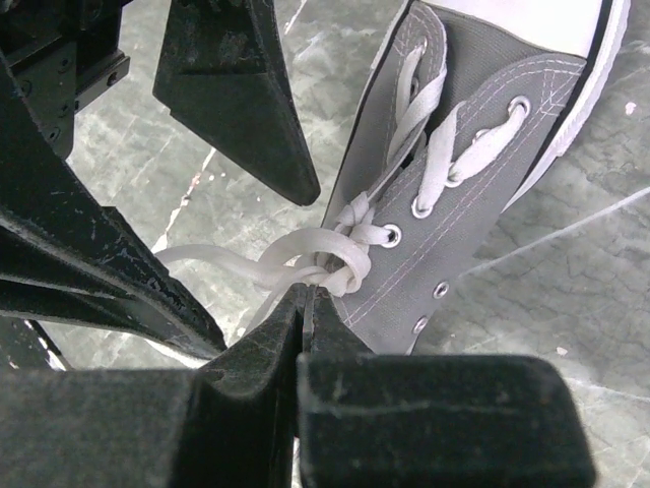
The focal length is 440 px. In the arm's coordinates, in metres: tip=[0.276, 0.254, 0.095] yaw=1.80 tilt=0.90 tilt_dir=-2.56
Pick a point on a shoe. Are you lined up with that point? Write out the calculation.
Shoe: at (491, 68)
Going straight down, the gripper lands at: (383, 271)
Offset right in the image: about 0.055 m
Offset up in the image: about 0.081 m
Image right, in the arm's axes = (cos(yaw), sin(yaw)) = (cos(1.80), sin(1.80)) = (-0.227, 0.974)
Image up, in the arm's axes = (-sin(yaw), cos(yaw)) = (-0.974, -0.227)
Move = offset right * image right + offset up * image up = 0.055 * (-0.227, 0.974) + 0.081 * (-0.974, -0.227) = (-0.091, 0.035) m
Target = tip + move = (0.276, 0.254) + (-0.091, 0.035) = (0.185, 0.289) m
Distance to move = sqrt((-0.091)^2 + 0.035^2) = 0.097 m
Lined up (within 0.02 m)? 0.097 >= 0.02, so no
